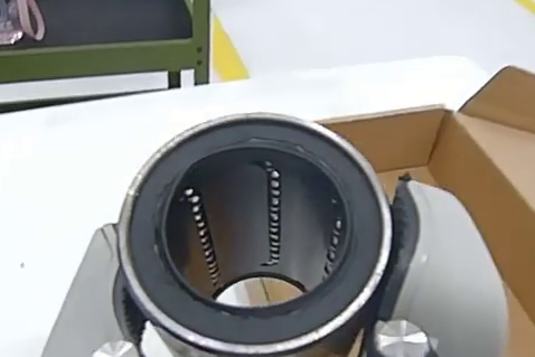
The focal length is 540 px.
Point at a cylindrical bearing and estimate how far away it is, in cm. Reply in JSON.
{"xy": [253, 340], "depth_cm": 9.7}
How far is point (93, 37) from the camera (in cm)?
99.6
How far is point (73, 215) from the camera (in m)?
0.455
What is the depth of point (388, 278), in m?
0.104
